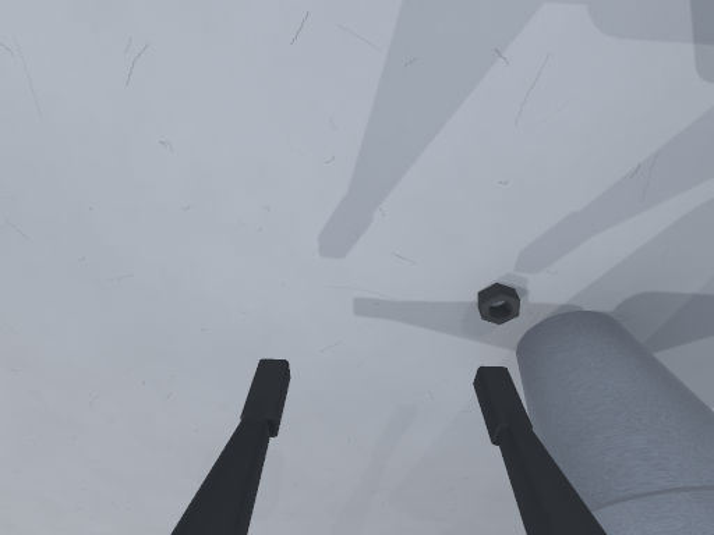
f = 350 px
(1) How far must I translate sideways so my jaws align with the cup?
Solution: Right by 0.076 meters.
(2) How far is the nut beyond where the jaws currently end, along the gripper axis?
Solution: Approximately 0.036 meters.
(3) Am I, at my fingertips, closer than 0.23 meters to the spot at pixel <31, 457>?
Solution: Nope.
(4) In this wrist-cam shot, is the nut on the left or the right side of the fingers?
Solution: Right.
